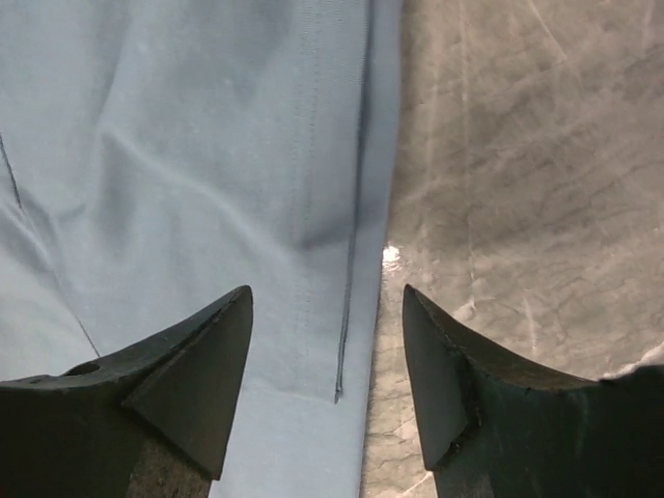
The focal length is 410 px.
shallower of point (316, 421) and the cloth at (187, 156) - The cloth at (187, 156)
sensor-to-point (103, 375) distance - 0.07 m
point (88, 48) observed depth - 0.16 m
depth of point (6, 182) - 0.20 m
distance camera to point (429, 336) - 0.10 m
